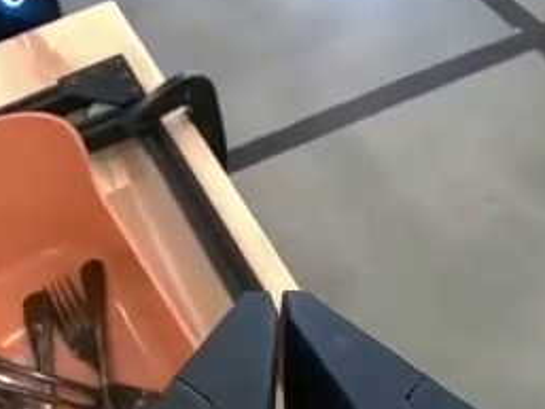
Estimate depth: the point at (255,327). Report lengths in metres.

approximately 0.090 metres

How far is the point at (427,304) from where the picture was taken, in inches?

approximately 55.1 inches

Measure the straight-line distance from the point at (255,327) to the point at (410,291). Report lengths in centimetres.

approximately 136.7 centimetres

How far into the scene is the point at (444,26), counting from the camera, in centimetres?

approximately 193.8 centimetres

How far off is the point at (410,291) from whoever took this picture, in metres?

approximately 1.419 metres

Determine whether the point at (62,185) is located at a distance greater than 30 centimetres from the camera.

yes

